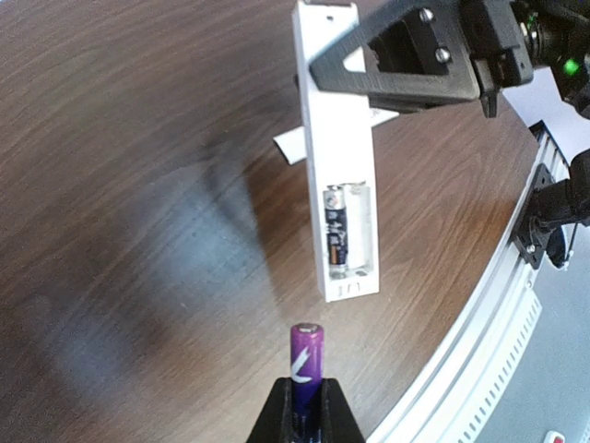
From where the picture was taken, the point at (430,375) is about 262 millimeters away.
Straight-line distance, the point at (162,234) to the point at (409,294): 222 millimeters.
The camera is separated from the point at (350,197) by 146 millimeters.
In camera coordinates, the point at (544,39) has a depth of 130 millimeters.
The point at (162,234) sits 222 millimeters from the camera.
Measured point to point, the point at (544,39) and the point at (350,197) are 170 millimeters apart.
